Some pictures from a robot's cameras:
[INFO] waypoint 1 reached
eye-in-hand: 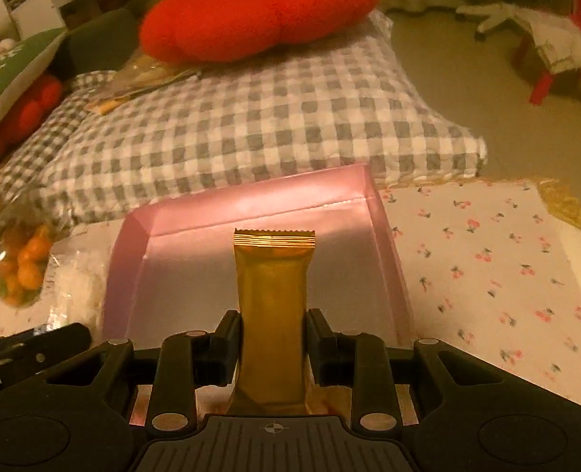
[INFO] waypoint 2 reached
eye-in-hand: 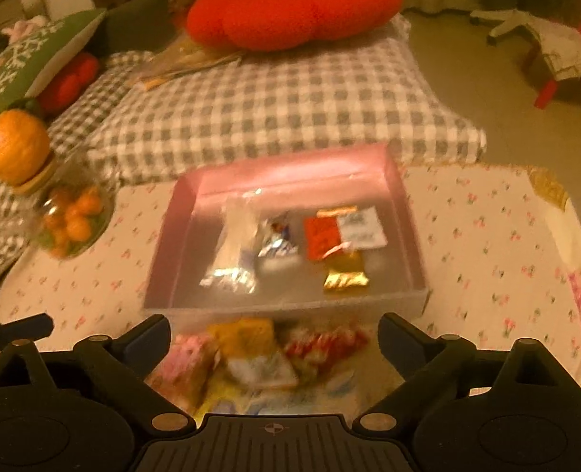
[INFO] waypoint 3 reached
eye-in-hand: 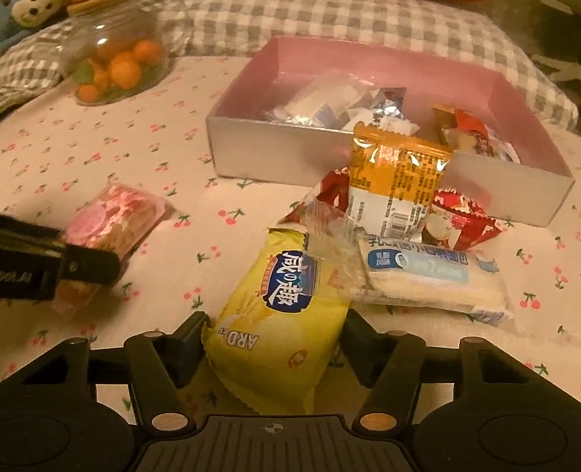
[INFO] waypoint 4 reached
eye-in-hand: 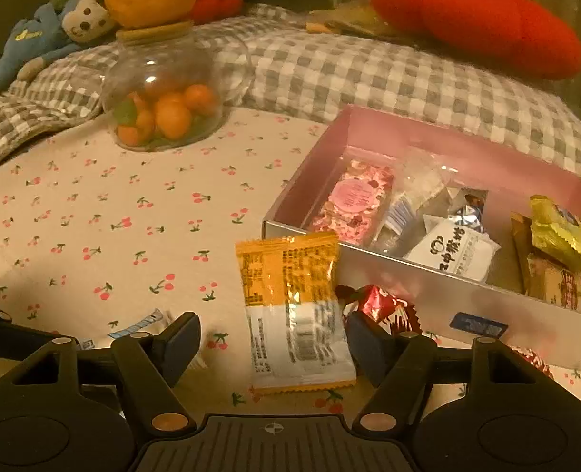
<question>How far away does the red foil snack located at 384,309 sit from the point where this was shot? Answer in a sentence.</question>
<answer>The red foil snack located at 384,309 lies at roughly 0.170 m from the camera.</answer>
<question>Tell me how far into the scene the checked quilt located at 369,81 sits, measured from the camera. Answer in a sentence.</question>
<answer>The distance between the lens and the checked quilt located at 369,81 is 0.366 m.</answer>
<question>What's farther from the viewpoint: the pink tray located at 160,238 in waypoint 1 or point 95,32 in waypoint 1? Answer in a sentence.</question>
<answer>Depth comparison of the pink tray located at 160,238 in waypoint 1 and point 95,32 in waypoint 1: the farther is point 95,32 in waypoint 1.</answer>
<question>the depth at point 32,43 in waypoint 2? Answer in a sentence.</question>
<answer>Measured from the camera, point 32,43 in waypoint 2 is 0.547 m away.</answer>
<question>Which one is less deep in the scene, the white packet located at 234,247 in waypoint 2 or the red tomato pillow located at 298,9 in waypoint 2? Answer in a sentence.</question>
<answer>Comparing how far the white packet located at 234,247 in waypoint 2 and the red tomato pillow located at 298,9 in waypoint 2 are from the camera, the nearer is the white packet.</answer>
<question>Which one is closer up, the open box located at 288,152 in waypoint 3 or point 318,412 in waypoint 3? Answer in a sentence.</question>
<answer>Comparing the open box located at 288,152 in waypoint 3 with point 318,412 in waypoint 3, the nearer to the camera is point 318,412 in waypoint 3.</answer>
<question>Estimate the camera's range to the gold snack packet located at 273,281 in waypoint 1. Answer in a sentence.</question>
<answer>In camera coordinates, the gold snack packet located at 273,281 in waypoint 1 has a depth of 0.148 m.</answer>
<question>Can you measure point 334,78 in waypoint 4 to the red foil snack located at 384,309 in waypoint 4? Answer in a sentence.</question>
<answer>Going straight from point 334,78 in waypoint 4 to the red foil snack located at 384,309 in waypoint 4 covers 0.297 m.</answer>
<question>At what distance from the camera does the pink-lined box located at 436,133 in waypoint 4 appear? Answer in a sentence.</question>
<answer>The photo places the pink-lined box located at 436,133 in waypoint 4 at a depth of 0.310 m.</answer>
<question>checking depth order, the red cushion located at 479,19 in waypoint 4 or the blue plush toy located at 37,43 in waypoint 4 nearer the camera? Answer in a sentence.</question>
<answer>Depth-wise, of the red cushion located at 479,19 in waypoint 4 and the blue plush toy located at 37,43 in waypoint 4, the nearer is the red cushion.</answer>
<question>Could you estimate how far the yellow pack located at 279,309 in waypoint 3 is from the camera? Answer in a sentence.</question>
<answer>Looking through the camera, the yellow pack located at 279,309 in waypoint 3 is about 0.133 m away.</answer>
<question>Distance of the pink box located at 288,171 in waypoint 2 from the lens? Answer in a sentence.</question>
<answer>Looking through the camera, the pink box located at 288,171 in waypoint 2 is about 0.428 m away.</answer>
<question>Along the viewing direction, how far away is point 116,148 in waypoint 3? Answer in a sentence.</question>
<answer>Looking through the camera, point 116,148 in waypoint 3 is about 0.289 m away.</answer>
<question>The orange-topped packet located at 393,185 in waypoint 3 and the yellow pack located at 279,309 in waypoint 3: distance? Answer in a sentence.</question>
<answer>Measured in 3D, the distance from the orange-topped packet located at 393,185 in waypoint 3 to the yellow pack located at 279,309 in waypoint 3 is 0.085 m.</answer>
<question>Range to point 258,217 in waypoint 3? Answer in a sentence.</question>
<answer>Point 258,217 in waypoint 3 appears at a camera distance of 0.225 m.</answer>
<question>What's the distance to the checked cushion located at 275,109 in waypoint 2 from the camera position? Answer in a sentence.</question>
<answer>In camera coordinates, the checked cushion located at 275,109 in waypoint 2 has a depth of 0.448 m.</answer>
